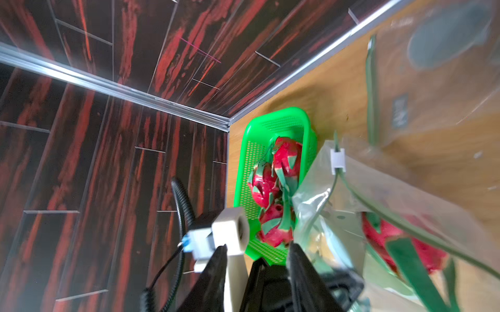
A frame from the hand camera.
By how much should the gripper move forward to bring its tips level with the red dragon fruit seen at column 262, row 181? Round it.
34 cm.
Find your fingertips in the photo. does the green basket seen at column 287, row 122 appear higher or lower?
Higher.
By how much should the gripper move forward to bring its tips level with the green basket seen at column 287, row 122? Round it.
42 cm.
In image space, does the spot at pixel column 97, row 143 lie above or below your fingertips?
Above.
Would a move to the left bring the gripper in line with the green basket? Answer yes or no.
No.
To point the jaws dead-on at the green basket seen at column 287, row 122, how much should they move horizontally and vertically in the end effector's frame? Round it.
Right: 9 cm and down: 6 cm.
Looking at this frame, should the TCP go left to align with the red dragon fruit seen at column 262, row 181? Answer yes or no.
No.
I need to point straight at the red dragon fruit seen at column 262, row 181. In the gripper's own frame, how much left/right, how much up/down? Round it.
Right: 2 cm and down: 19 cm.
